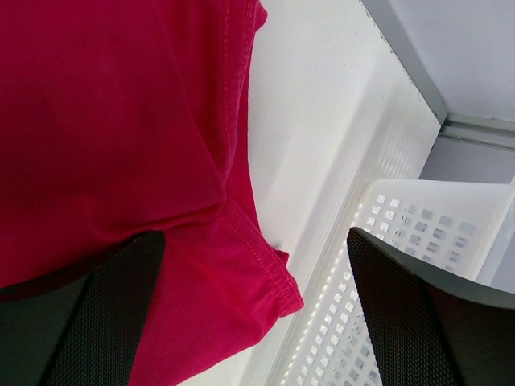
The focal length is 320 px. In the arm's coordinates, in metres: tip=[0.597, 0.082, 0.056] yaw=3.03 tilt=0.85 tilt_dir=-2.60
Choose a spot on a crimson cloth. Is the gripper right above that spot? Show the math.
Crimson cloth: at (124, 104)
Where the gripper would land: (242, 225)
Offset right in the image ≈ -0.045 m
Offset up in the image ≈ 0.060 m
Image right, in the arm's axes = (cos(yaw), sin(yaw)) = (cos(3.03), sin(3.03)) = (-0.994, 0.111)
Image up, in the arm's axes = (-sin(yaw), cos(yaw)) = (-0.111, -0.994)
Move = offset right × image right + offset up × image up = -0.045 × (-0.994, 0.111) + 0.060 × (-0.111, -0.994) = (0.038, -0.065) m
New position = tip + move = (0.597, 0.082) + (0.038, -0.065) = (0.635, 0.017) m
Distance to move = √(0.038² + (-0.065)²) = 0.075 m
Lined up (within 0.02 m)? 0.075 ≥ 0.02, so no
